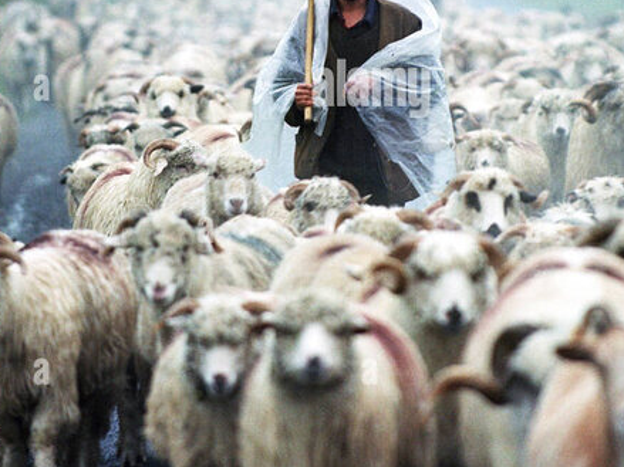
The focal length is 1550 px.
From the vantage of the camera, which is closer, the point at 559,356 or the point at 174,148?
the point at 559,356

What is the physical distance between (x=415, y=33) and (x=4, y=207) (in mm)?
8247

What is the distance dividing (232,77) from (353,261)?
13.4 metres

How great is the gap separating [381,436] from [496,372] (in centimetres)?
46

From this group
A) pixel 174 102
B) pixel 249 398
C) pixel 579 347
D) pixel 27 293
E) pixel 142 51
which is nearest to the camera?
pixel 579 347

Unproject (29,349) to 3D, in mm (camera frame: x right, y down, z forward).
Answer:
(-1292, 530, 7212)

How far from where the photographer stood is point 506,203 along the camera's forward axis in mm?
8362

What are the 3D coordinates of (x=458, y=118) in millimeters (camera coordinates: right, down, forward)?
(1255, -986, 13271)

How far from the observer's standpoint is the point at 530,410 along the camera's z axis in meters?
5.18

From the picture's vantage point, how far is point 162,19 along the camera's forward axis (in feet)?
109

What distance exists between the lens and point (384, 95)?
880cm

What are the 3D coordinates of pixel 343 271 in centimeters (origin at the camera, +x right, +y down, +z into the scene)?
(13, 16, 652)

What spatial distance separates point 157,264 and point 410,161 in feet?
8.21

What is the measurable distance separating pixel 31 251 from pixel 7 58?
16753 millimetres

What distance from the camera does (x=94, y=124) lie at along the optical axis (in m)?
13.9

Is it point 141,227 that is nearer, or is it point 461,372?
point 461,372

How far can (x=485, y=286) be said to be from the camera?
6.04 meters

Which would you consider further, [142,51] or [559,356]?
[142,51]

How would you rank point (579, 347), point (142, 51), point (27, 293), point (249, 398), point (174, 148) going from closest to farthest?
point (579, 347) → point (249, 398) → point (27, 293) → point (174, 148) → point (142, 51)

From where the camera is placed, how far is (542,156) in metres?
12.2

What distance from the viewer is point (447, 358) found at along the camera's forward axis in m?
6.10

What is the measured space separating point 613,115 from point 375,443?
24.7 ft

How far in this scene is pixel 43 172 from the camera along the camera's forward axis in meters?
18.9
